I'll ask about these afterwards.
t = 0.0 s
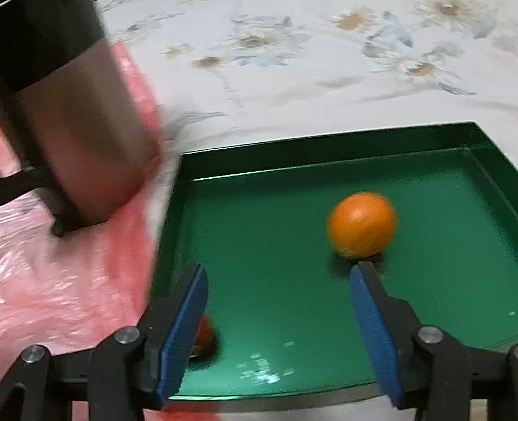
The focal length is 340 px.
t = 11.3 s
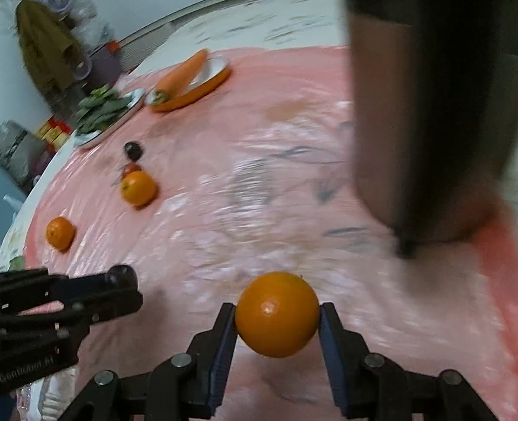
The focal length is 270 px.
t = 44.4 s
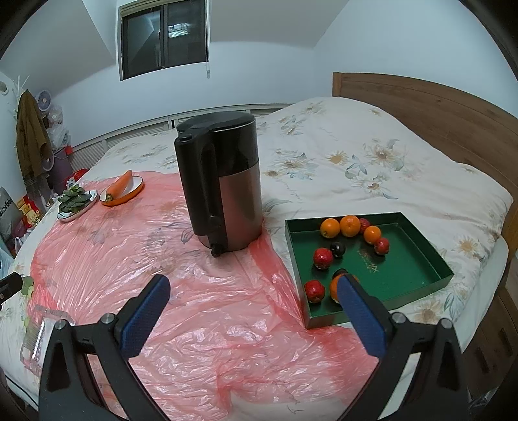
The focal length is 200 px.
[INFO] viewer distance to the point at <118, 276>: 29.4 cm
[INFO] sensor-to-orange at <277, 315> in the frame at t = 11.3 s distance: 9.5 cm
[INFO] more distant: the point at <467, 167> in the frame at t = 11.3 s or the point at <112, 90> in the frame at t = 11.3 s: the point at <112, 90> in the frame at t = 11.3 s
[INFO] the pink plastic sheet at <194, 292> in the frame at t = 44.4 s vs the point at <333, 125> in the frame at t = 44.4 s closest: the pink plastic sheet at <194, 292> in the frame at t = 44.4 s
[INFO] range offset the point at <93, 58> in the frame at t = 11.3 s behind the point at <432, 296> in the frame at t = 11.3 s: 138.3 cm
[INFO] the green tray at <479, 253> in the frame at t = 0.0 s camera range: 21.8 cm
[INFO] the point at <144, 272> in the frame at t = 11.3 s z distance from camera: 21.5 cm
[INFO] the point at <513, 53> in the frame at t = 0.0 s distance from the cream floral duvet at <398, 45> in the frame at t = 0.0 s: 20.1 cm
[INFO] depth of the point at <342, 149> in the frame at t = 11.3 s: 25.1 cm
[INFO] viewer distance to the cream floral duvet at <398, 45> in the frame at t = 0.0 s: 45.9 cm
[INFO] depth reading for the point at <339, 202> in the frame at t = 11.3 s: 21.5 cm
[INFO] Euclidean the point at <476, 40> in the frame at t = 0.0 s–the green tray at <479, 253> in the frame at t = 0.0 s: 42.0 cm
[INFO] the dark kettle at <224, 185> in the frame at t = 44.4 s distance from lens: 30.1 cm
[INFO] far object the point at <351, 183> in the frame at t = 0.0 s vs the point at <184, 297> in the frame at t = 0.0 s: the point at <351, 183> in the frame at t = 0.0 s
